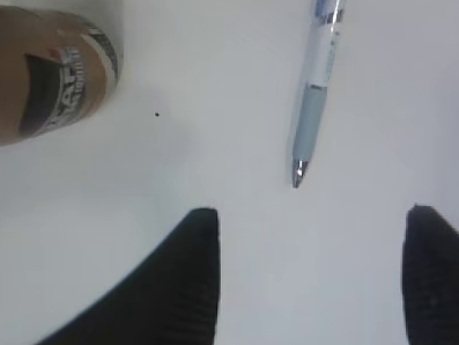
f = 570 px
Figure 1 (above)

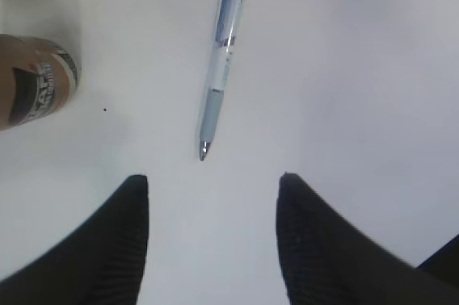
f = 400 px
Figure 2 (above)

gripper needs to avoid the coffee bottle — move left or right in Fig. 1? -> right
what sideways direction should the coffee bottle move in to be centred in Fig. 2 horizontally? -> right
